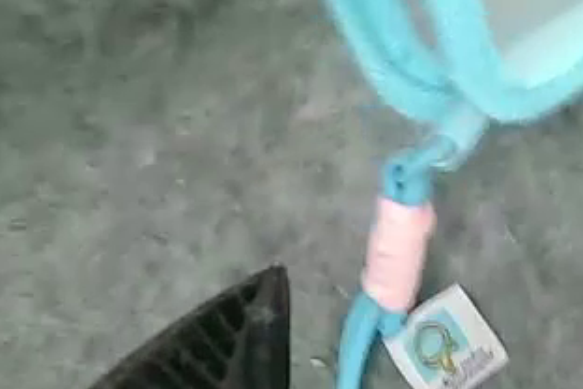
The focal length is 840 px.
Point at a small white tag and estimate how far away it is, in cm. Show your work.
Position in the image: (445, 350)
Edges: (415, 308), (473, 388)
Size in pixels = √((473 − 415)² + (388 − 308)²) = 99 px
Real size ≈ 2.9 cm
Distance from the camera = focal length × real size ÷ size in pixels = 840 × 2.9 ÷ 99 = 24.6 cm
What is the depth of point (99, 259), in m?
0.229
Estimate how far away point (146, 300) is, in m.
0.231
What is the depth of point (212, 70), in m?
0.232
